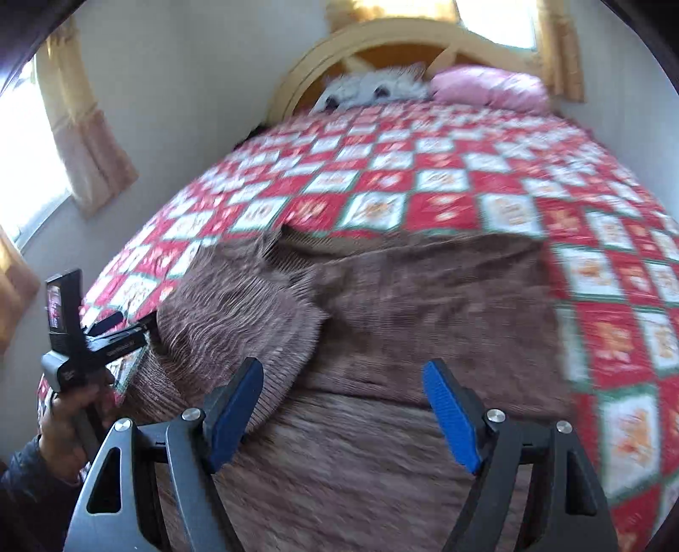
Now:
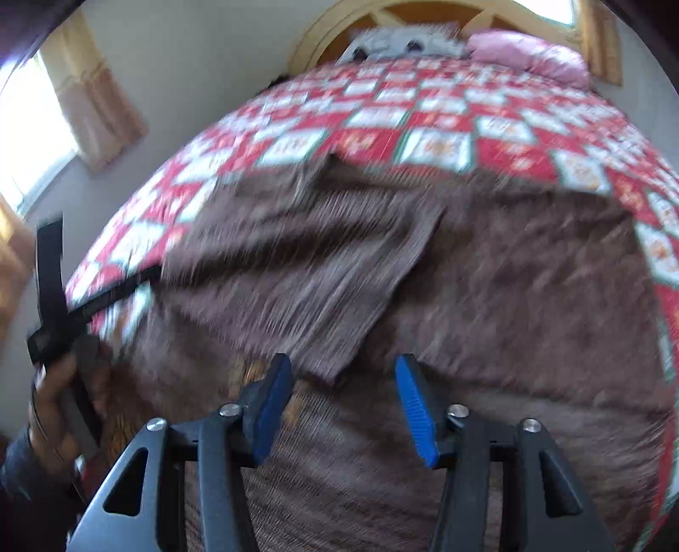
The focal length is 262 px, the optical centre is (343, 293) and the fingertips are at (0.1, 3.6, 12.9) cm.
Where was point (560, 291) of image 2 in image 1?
[456, 325]
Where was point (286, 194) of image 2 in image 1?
[250, 260]
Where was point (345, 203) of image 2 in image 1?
[292, 268]
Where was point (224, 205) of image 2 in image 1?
[205, 267]
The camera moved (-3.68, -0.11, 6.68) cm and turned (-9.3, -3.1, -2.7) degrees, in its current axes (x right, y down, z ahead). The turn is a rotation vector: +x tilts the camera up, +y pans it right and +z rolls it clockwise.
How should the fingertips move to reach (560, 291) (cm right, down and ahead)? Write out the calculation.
Match in image 1: (456, 325)
Lens distortion: too large to triangulate
Estimated depth ≈ 11.3 cm
Right of the camera ≈ 12.6 cm
Down from the camera ≈ -0.1 cm
Offset = (right, down, depth) - fingertips = (12.6, -0.1, 11.3) - (0.1, 3.6, 12.9) = (12.5, -3.7, -1.6) cm
Would closing now pinch that exact spot? no
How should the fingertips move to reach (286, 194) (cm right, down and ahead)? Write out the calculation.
Match in image 1: (250, 260)
Lens distortion: small
Without the rotation = (250, 260) rotated by (9.3, 3.1, 2.7) degrees = (265, 212)
Parallax in x = 265 - 286 = -21 px
Pixels from centre = 265 - 343 = -78 px
Depth = (focal length · move right - pixels from centre · move ahead) / parallax = (262 · (-3.68) - (-78) · 6.68) / (-21) = (-964.16 - (-521.04)) / (-21) = -443.12 / (-21) = 21.1 cm
Right of the camera ≈ -4.9 cm
Down from the camera ≈ -8.5 cm
Offset = (right, down, depth) - fingertips = (-4.9, -8.5, 21.1) - (0.1, 3.6, 12.9) = (-5.0, -12.1, 8.2) cm
Would closing now pinch that exact spot? no
